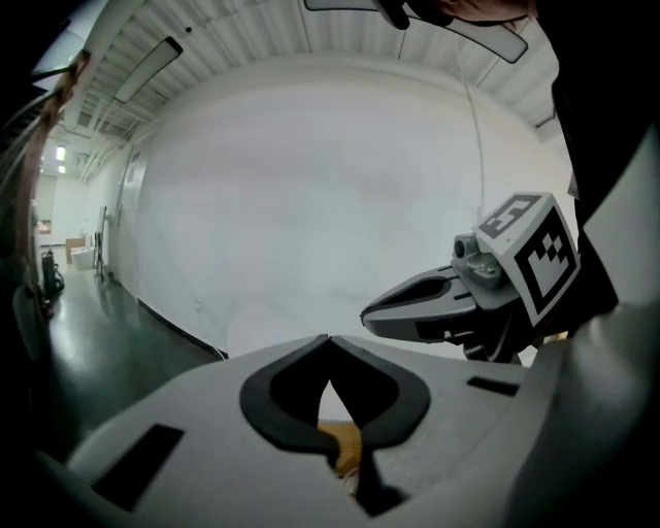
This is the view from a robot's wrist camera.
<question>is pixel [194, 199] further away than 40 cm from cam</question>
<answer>Yes.</answer>
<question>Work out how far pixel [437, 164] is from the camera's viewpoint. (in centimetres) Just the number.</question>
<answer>70.9</answer>
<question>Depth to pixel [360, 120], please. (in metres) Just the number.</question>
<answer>0.739</answer>
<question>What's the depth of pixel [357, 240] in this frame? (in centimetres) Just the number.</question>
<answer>79.3</answer>
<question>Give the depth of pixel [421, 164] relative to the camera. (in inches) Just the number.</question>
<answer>28.4</answer>
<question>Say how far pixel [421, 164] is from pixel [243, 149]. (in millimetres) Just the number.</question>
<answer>1113</answer>
